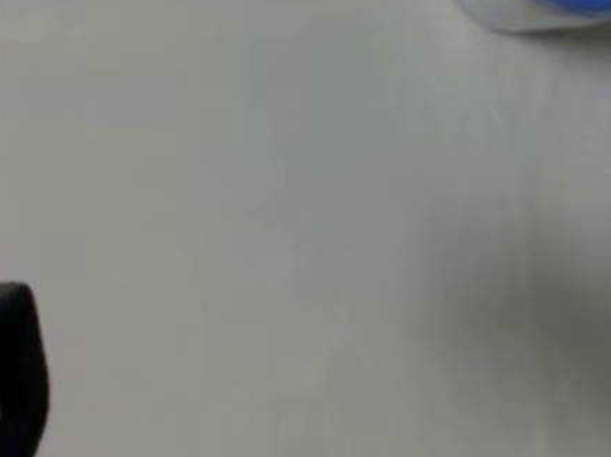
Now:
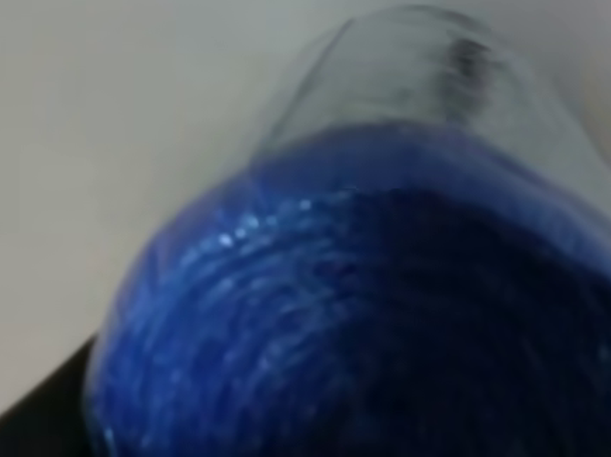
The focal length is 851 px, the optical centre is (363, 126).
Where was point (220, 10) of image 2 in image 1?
out of view
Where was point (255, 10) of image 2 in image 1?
out of view
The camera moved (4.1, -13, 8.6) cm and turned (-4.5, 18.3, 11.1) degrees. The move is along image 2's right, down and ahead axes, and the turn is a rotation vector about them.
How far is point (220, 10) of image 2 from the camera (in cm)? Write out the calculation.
In image 1: out of view, so can't triangulate
Depth by eye ~ 27.0 cm
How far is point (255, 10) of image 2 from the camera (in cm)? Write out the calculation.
In image 1: out of view, so can't triangulate
Depth by eye ~ 27.3 cm
